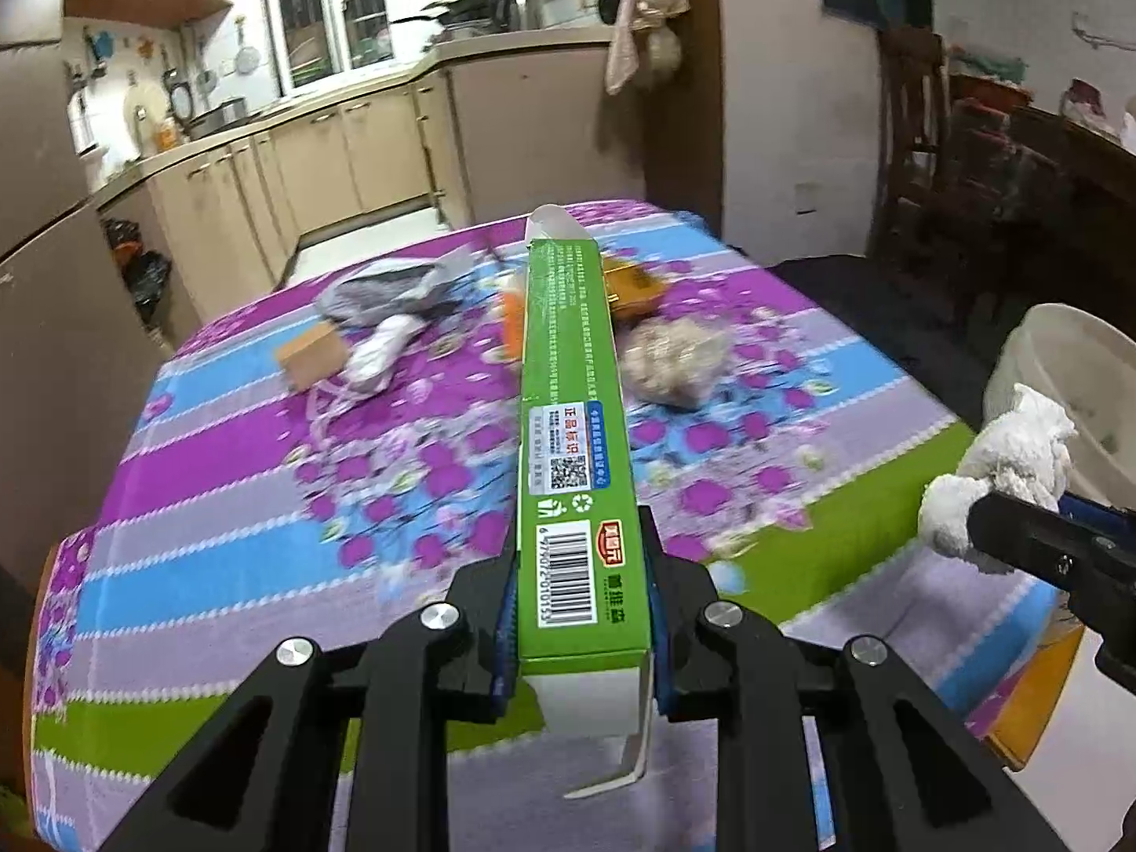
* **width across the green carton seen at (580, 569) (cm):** 2.5
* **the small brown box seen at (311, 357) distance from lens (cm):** 29.7
